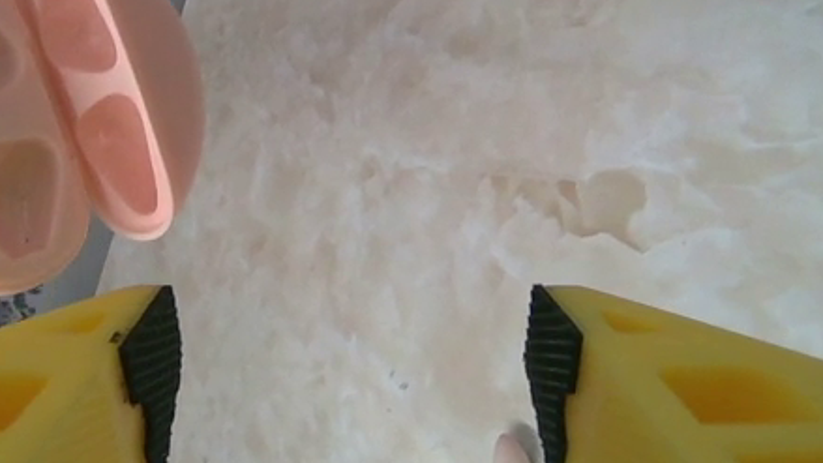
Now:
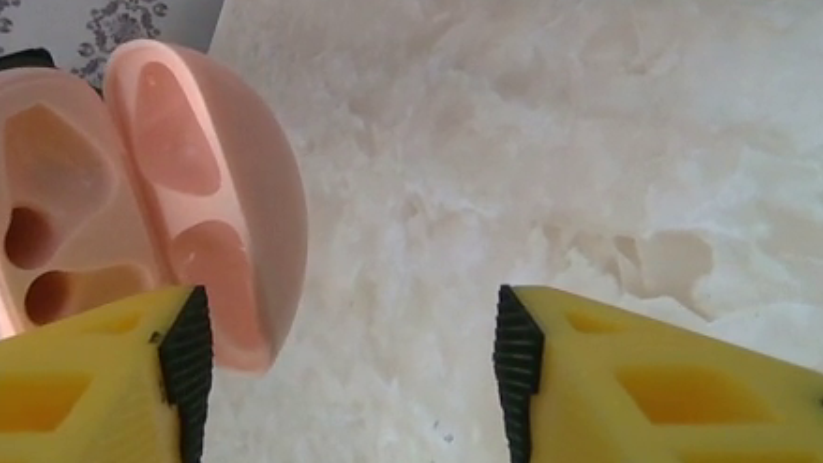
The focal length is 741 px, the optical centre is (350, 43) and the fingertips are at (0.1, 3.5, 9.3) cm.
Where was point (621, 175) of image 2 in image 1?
[563, 122]
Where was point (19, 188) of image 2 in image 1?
out of view
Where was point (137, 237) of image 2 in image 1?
[44, 114]
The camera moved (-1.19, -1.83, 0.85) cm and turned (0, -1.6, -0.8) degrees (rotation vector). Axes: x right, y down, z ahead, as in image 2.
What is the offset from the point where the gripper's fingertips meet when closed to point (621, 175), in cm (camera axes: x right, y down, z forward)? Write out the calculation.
Same point in image 1: (563, 122)
Lens distortion: small
Corrected for the turn = (563, 122) rotated by (0, 1.6, 0.8) degrees = (584, 126)
Parallax in y = 126 - 175 = -49 px
Pixels from centre = 126 - 43 = 83 px
Depth = (focal length * move down - pixels from centre * move ahead) / parallax = (741 * (-1.83) - 83 * 0.85) / (-49) = (-1356.03 - 70.55) / (-49) = -1426.58 / (-49) = 29.1 cm
Right of the camera = (x - centre x) * depth / focal length = (621 - 350) * 29.1 / 741 = 10.6 cm
Down from the camera = (y - centre y) * depth / focal length = (175 - 43) * 29.1 / 741 = 5.2 cm
Offset = (right, down, depth) - fingertips = (10.6, 5.2, 29.1) - (0.1, 3.5, 9.3) = (10.5, 1.7, 19.8) cm
Is that point where the fingertips would close? no
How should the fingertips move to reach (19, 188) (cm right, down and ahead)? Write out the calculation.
Same point in image 1: out of view, so can't triangulate
Depth by eye ≈ 9.6 cm
Right of the camera = (x - centre x) * depth / focal length = (19 - 350) * 9.6 / 741 = -4.3 cm
Down from the camera = (y - centre y) * depth / focal length = (188 - 43) * 9.6 / 741 = 1.9 cm
Offset = (right, down, depth) - fingertips = (-4.3, 1.9, 9.6) - (0.1, 3.5, 9.3) = (-4.4, -1.6, 0.3) cm
Is that point where the fingertips would close? maybe
